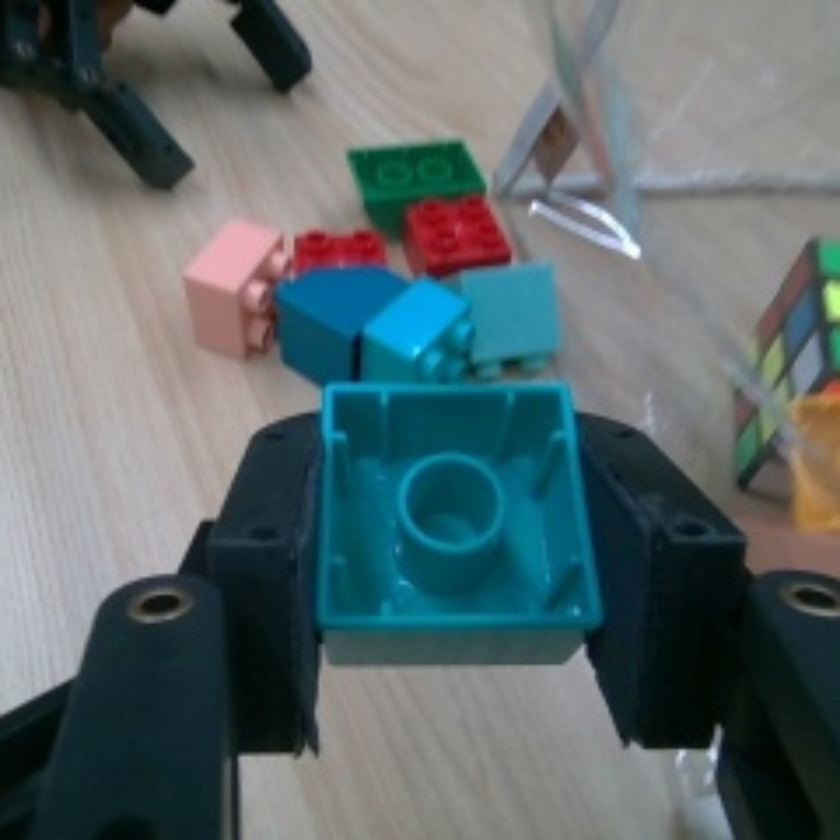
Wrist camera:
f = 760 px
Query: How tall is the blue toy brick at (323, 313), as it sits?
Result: about 32 mm
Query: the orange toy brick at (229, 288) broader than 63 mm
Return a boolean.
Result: false
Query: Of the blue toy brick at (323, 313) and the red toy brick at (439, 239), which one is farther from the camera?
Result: the red toy brick
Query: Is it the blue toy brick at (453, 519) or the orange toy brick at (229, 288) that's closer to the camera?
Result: the blue toy brick
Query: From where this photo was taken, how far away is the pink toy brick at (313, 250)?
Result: about 259 mm
